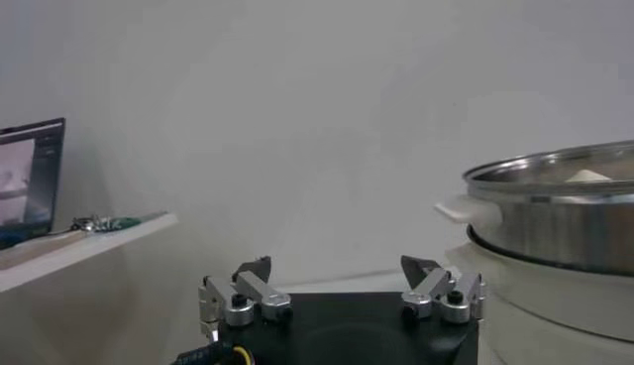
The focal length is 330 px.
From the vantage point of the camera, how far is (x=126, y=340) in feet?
2.661

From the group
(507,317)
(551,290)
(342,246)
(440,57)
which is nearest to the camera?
(551,290)

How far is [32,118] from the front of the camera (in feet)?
2.492

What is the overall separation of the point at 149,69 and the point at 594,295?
81.7 cm

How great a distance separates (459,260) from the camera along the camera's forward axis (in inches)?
14.52

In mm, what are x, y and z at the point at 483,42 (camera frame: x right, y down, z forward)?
(310, -271, 611)

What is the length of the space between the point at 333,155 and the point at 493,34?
1.245 feet

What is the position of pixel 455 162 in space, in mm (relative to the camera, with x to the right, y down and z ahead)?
(271, -47, 650)

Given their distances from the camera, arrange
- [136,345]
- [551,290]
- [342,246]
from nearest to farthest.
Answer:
[551,290] < [342,246] < [136,345]

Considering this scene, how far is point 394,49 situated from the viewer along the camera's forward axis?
634 mm

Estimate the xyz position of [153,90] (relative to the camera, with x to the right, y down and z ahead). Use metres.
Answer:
(-0.367, -0.208, 0.710)

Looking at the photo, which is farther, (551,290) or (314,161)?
(314,161)

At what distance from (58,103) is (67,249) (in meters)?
0.504

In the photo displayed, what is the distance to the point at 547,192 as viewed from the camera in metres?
0.267

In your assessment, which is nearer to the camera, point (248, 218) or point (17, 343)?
point (248, 218)

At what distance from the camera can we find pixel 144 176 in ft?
2.434

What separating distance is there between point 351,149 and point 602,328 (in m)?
0.482

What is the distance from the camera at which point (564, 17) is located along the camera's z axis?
1.929ft

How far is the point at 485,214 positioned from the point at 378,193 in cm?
36.1

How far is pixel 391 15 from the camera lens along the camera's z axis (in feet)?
2.055

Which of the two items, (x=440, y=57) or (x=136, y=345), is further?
(x=136, y=345)

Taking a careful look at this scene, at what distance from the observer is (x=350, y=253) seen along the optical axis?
70.8 cm

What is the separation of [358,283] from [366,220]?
131mm
